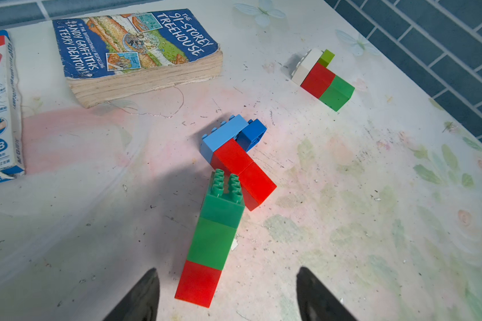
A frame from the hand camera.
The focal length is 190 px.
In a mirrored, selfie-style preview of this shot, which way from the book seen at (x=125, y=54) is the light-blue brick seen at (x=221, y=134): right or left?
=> left
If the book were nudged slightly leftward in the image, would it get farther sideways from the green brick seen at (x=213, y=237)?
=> yes
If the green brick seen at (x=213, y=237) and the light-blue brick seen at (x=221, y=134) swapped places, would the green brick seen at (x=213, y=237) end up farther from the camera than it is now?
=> yes
